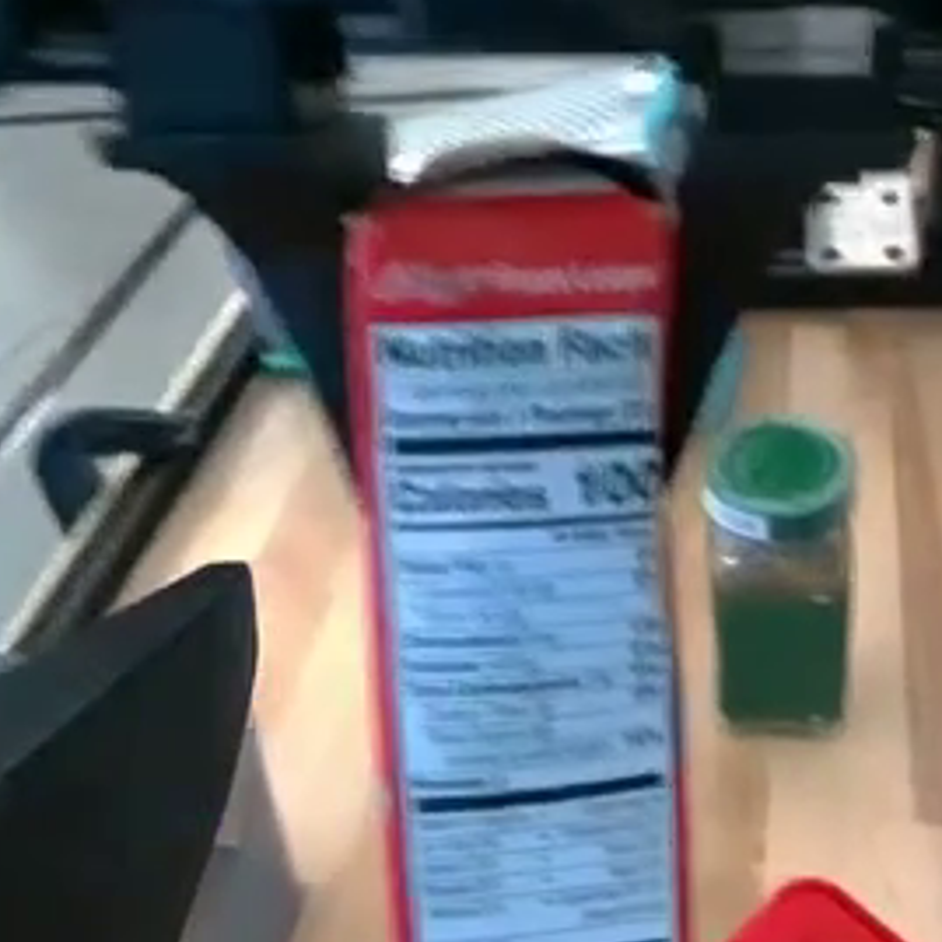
Operator: If someone blew on the green-lidded jar from the side facing away from the middle of the photo, which way would it drift in the image, left or right?
A: right
B: left
Robot: B
Operator: If a spotlight crossed the photo starting at the right edge, would it light the green-lidded jar after or before lighting the centre?
A: after
B: before
Robot: B
